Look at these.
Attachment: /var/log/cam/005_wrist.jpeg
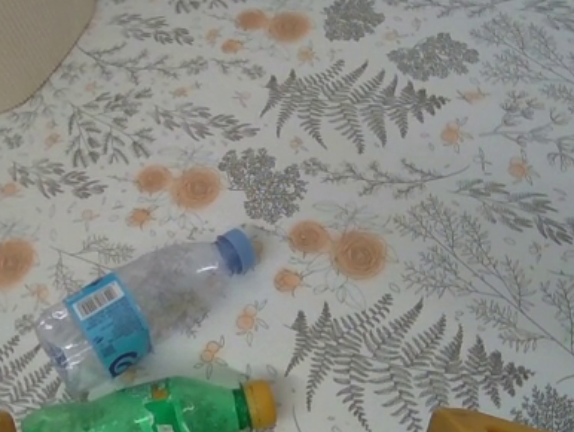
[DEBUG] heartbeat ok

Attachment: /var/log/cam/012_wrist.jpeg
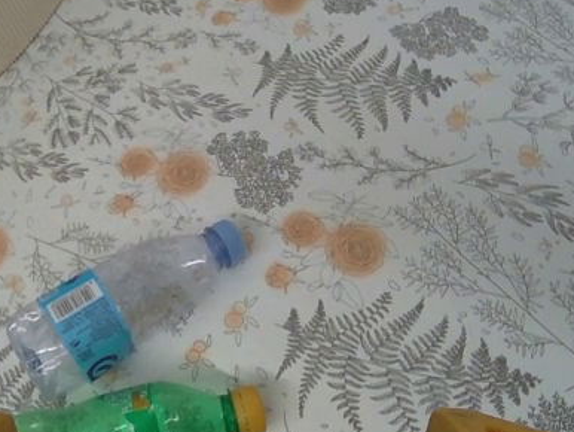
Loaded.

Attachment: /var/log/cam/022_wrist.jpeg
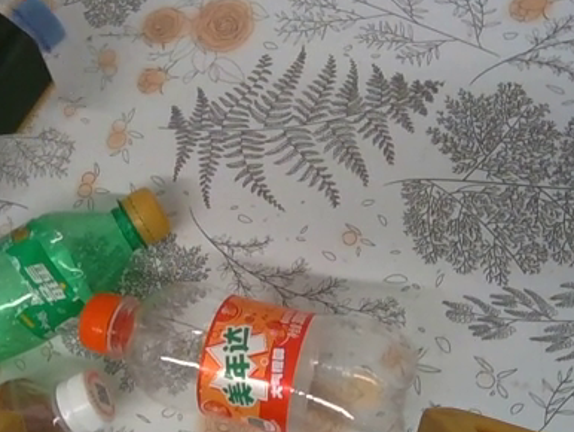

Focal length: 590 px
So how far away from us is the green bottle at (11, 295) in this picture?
Approximately 278 mm.
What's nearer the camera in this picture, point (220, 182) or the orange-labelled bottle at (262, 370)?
The orange-labelled bottle at (262, 370).
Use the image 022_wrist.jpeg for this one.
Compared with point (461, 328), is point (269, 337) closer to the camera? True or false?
True.
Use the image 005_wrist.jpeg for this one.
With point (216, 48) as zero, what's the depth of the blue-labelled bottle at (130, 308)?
Approximately -197 mm.
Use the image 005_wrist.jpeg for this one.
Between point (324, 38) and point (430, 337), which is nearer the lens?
Point (430, 337).
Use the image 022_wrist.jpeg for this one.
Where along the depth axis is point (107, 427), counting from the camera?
Approximately 307 mm.
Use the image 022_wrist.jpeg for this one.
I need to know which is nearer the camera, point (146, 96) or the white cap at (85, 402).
The white cap at (85, 402).
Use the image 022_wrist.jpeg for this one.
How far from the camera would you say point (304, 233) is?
Approximately 322 mm.
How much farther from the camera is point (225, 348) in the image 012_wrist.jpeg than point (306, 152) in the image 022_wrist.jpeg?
60 mm.
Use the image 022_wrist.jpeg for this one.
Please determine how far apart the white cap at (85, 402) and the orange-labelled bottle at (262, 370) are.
Approximately 94 mm.
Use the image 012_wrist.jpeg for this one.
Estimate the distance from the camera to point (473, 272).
Approximately 405 mm.
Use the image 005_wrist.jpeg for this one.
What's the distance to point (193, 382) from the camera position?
Approximately 372 mm.
